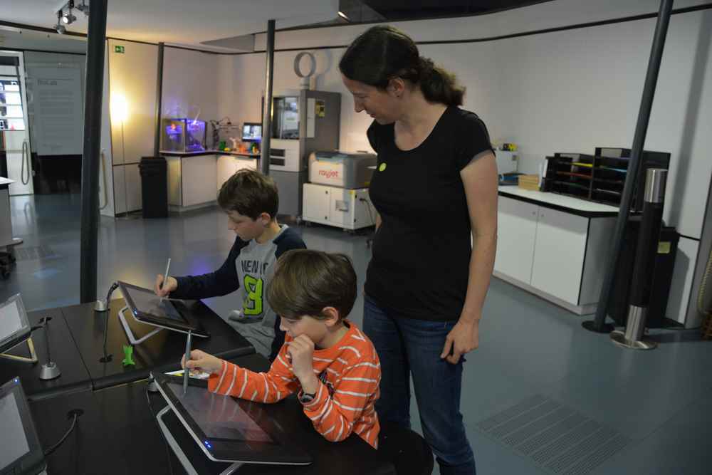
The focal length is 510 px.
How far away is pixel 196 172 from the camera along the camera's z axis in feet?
25.6

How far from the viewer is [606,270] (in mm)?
3791

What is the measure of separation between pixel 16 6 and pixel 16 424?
204 inches

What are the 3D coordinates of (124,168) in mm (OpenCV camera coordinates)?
(-3262, -975, 7270)

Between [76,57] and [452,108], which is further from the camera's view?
[76,57]

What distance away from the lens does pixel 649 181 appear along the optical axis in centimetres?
345

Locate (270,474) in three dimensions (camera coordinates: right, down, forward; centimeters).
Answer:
(-16, 45, 98)

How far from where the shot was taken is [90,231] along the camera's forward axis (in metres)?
2.56

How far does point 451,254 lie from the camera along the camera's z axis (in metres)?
1.42

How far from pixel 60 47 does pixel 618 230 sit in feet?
28.1

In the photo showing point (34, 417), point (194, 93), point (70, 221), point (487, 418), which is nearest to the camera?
point (34, 417)

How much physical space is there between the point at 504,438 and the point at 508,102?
417 cm

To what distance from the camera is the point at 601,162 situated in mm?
4469

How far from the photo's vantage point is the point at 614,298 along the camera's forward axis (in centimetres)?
403

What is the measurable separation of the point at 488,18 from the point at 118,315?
17.9 feet

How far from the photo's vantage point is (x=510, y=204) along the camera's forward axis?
4.78 metres

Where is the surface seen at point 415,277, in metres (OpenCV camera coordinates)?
(0.17, 0.11, 1.45)

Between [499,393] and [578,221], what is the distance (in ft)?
5.86

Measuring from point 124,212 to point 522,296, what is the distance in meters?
5.61

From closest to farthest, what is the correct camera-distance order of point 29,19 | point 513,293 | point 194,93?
point 513,293
point 29,19
point 194,93

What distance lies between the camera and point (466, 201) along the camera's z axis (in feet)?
4.50

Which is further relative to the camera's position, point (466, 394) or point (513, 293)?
point (513, 293)
